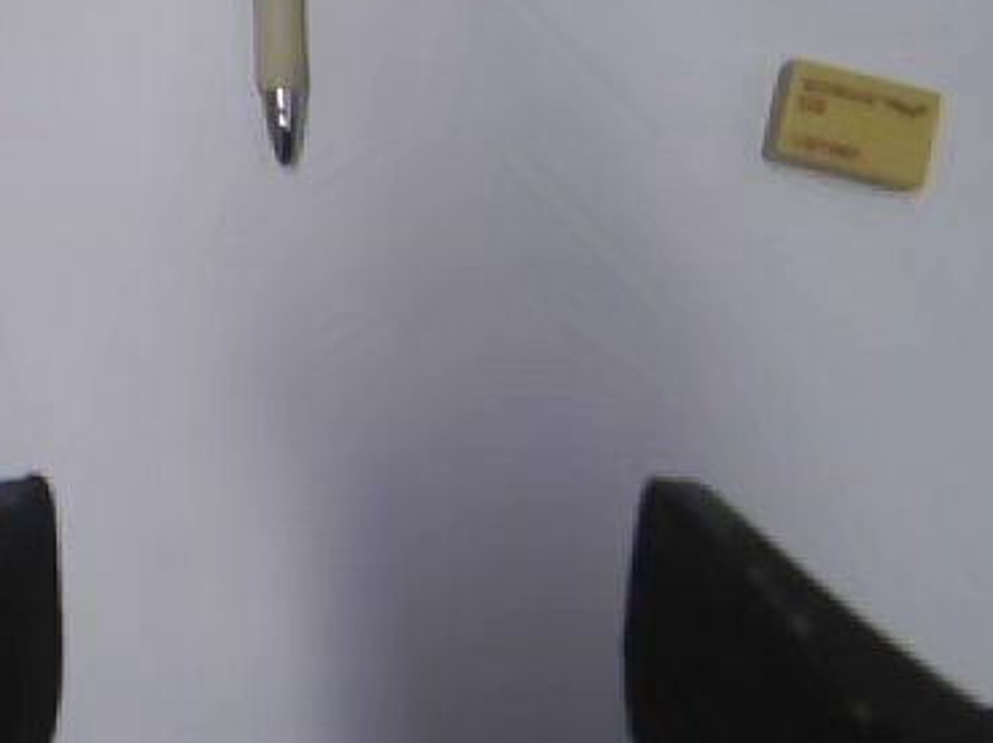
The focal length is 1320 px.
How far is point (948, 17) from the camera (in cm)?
29.5
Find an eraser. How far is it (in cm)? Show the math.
Position in the image: (846, 122)
Edges: (772, 105), (931, 144)
Span in pixels = √((931 − 772)² + (144 − 105)²) = 164 px
Physical span ≈ 3.4 cm
Depth = focal length × physical span ÷ span in pixels = 1320 × 3.4 ÷ 164 = 27.4 cm
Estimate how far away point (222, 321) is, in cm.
29.5
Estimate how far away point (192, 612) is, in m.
0.291
